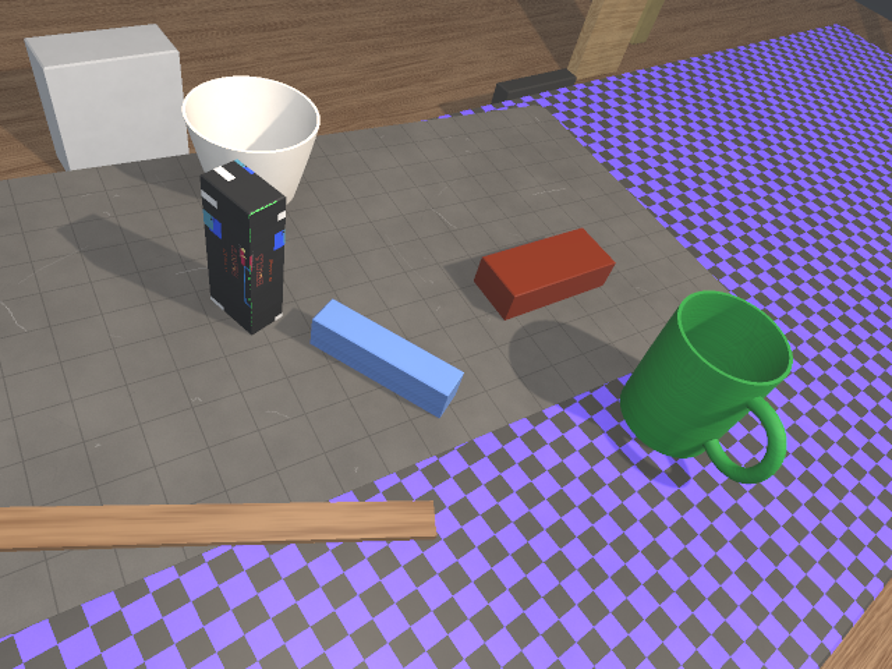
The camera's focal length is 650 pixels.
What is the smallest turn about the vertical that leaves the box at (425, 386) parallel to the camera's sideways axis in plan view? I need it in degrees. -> 28
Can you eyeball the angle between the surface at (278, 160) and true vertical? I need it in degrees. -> 12
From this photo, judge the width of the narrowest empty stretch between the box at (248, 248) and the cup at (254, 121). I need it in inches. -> 2.2
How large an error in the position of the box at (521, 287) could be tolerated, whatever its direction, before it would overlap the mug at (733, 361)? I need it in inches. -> 3.1
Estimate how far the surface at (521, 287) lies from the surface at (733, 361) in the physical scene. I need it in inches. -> 5.9
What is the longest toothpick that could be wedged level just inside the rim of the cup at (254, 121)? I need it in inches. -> 3.5
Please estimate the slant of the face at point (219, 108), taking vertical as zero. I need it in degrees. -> 13
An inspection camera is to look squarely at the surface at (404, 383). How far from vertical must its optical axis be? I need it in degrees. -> 90
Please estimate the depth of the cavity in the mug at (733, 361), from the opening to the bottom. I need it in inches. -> 3.2
